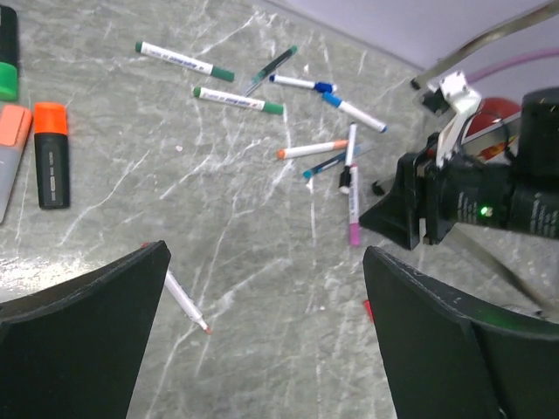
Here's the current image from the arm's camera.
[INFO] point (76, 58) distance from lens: 37.3 centimetres
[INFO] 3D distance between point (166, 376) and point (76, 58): 35.0 centimetres
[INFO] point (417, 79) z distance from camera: 63.8 centimetres
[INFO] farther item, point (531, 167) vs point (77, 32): point (77, 32)
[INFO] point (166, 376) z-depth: 32.3 centimetres
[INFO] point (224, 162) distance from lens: 41.7 centimetres
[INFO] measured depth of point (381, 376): 42.8 centimetres
